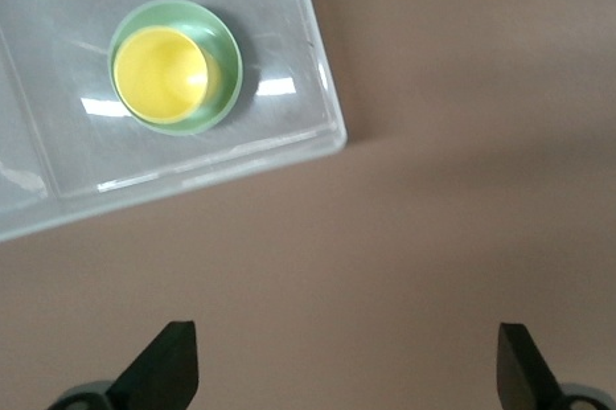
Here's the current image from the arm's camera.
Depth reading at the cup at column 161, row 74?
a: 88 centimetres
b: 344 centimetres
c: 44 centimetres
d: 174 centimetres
c
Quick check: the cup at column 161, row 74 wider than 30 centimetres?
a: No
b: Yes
a
